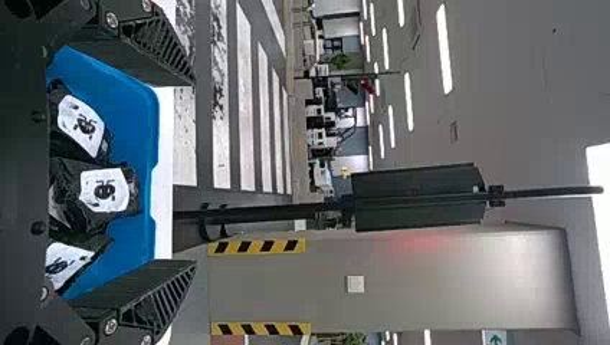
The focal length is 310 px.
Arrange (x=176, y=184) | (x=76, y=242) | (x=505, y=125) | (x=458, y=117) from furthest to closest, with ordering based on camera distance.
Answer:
(x=458, y=117), (x=505, y=125), (x=176, y=184), (x=76, y=242)

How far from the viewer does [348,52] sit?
28.116 feet

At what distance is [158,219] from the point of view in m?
0.62

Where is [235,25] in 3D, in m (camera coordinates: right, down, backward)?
(-0.861, -1.686, -3.585)

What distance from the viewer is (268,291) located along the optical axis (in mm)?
2440

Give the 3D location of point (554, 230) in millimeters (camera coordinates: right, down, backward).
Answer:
(1773, 433, -2244)

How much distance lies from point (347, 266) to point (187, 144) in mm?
1514

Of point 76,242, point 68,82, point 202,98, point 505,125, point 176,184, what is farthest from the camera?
point 505,125

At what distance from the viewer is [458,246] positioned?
7.577 ft

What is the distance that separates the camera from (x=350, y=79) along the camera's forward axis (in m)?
7.26

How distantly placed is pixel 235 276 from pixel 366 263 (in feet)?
3.40

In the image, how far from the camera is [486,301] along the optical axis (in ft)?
7.41

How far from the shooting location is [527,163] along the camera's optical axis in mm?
2730

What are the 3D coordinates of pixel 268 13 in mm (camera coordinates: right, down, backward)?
(-734, -2784, -5487)

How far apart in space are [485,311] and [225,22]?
351.9 centimetres

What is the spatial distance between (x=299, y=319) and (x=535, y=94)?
8.726 feet

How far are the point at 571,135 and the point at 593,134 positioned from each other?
178mm

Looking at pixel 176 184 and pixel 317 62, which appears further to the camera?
pixel 317 62

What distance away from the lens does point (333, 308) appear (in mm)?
2378

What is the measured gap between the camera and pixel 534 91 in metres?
2.59

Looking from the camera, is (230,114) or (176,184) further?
(230,114)

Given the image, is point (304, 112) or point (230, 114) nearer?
point (230, 114)

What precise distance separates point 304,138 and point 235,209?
249.82 inches
